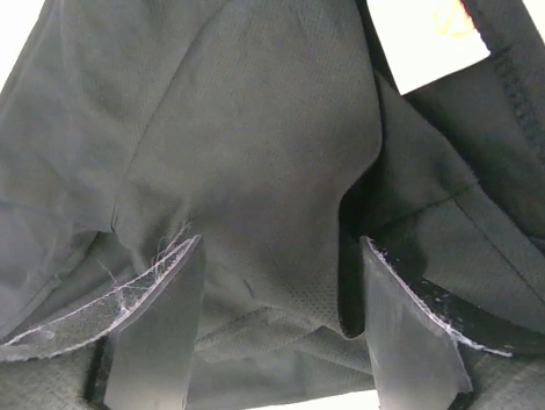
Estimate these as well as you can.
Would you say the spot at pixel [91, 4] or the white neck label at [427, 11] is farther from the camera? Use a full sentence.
As for the spot at pixel [91, 4] and the white neck label at [427, 11], the farther away is the spot at pixel [91, 4].

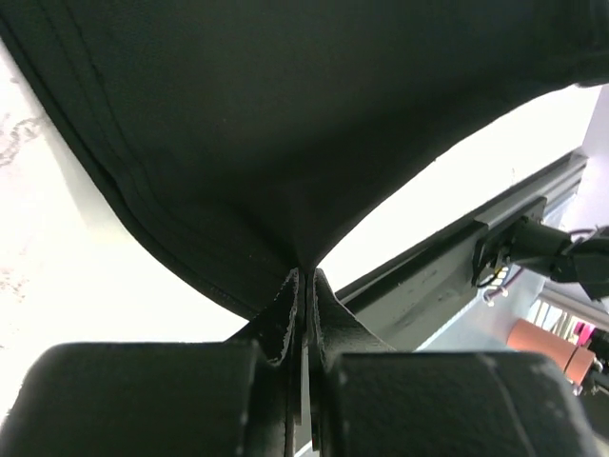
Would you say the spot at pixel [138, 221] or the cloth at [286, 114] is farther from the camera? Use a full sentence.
As for the spot at pixel [138, 221] and the cloth at [286, 114], the farther away is the cloth at [286, 114].

